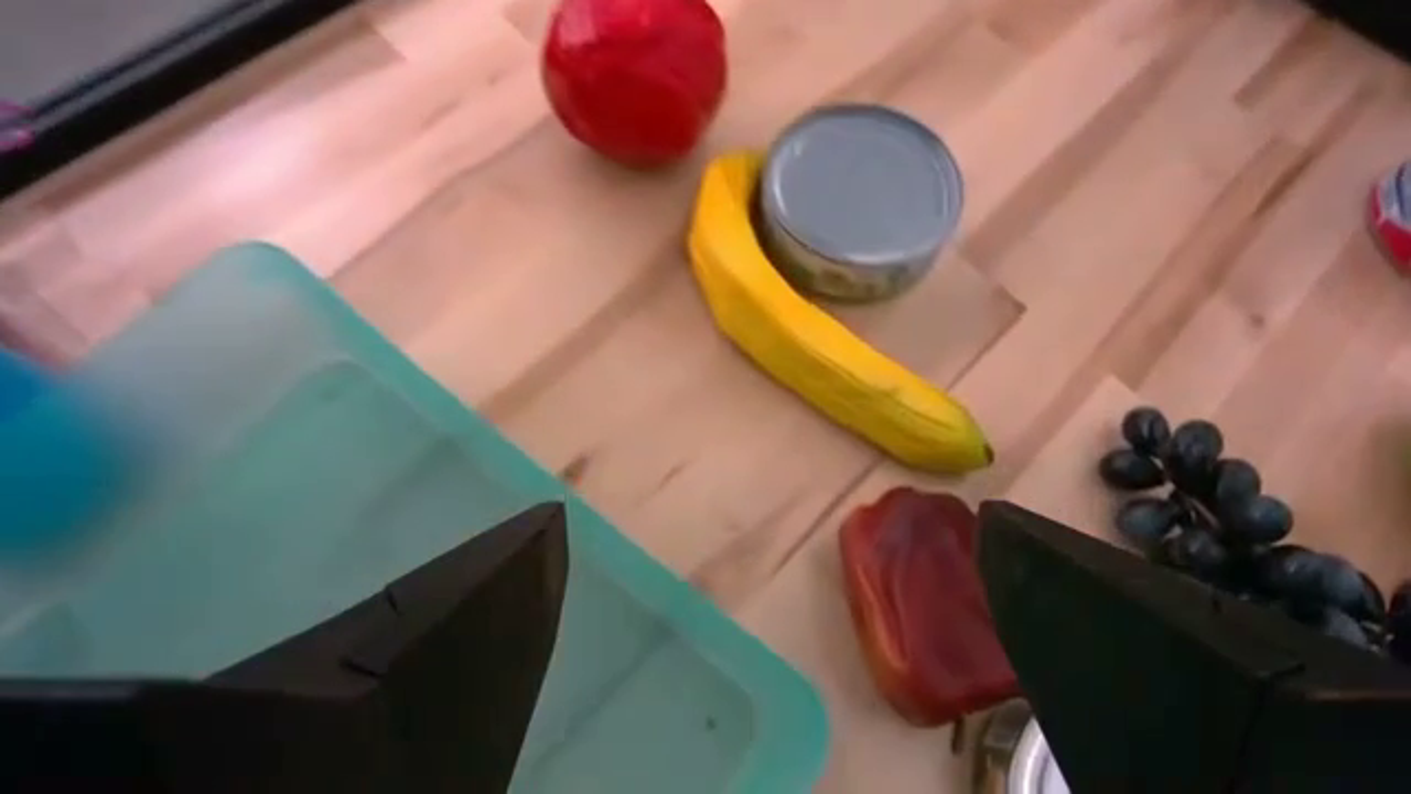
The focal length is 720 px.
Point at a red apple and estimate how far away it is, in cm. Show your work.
Position in the image: (633, 51)
Edge pixels: (545, 83), (724, 83)
Size in pixels = 724 − 545 = 179 px
Physical size ≈ 7.5 cm
Distance = focal length × physical size ÷ size in pixels = 720 × 7.5 ÷ 179 = 30.2 cm
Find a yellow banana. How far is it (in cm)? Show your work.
Position in the image: (854, 384)
Edge pixels: (699, 193), (925, 469)
Size in pixels = √((925 − 699)² + (469 − 193)²) = 357 px
Physical size ≈ 14.7 cm
Distance = focal length × physical size ÷ size in pixels = 720 × 14.7 ÷ 357 = 29.6 cm
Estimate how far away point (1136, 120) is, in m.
0.365
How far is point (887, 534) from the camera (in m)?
0.235
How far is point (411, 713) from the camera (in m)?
0.061
